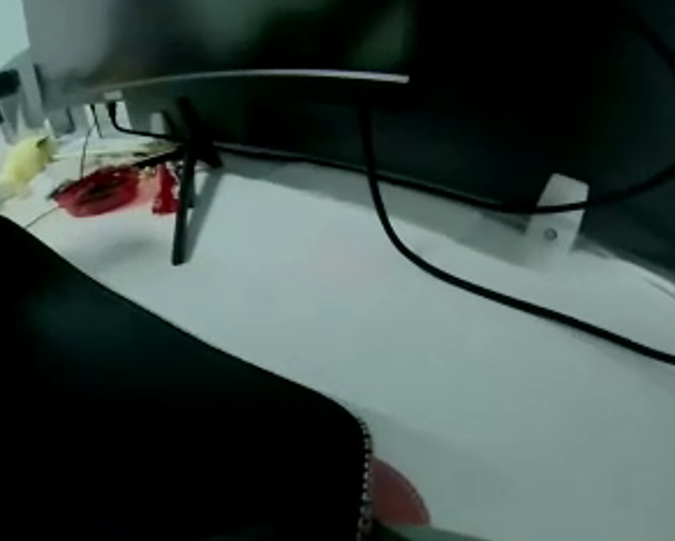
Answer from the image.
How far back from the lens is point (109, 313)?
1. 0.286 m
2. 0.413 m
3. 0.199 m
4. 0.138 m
3.
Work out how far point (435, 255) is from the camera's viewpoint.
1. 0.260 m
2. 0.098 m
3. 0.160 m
1.
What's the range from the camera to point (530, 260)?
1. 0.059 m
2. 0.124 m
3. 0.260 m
3.
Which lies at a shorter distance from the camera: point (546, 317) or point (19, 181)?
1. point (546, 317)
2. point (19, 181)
1.
